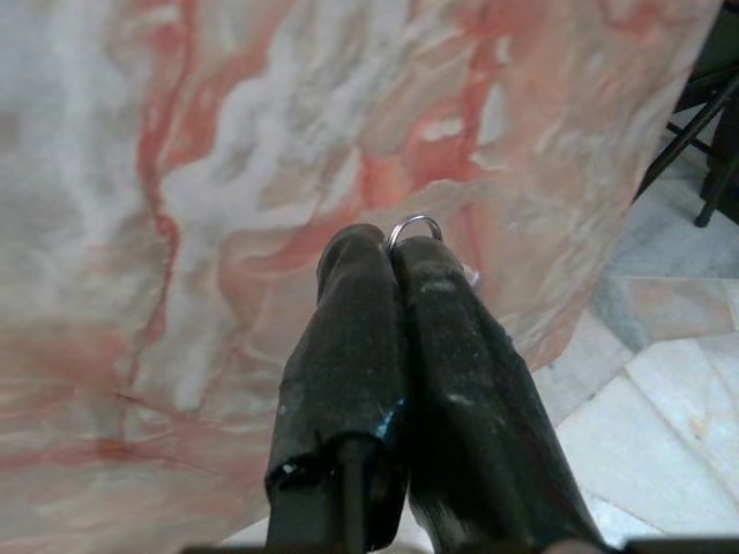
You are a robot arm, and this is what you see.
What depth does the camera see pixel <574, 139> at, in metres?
0.301 metres
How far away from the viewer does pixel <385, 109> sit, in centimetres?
21.9 centimetres
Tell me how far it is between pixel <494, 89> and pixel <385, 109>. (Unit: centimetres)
6.5 centimetres
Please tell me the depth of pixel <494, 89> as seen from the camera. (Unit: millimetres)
242 millimetres
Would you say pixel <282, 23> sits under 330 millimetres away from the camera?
Yes
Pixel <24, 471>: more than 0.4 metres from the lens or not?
No
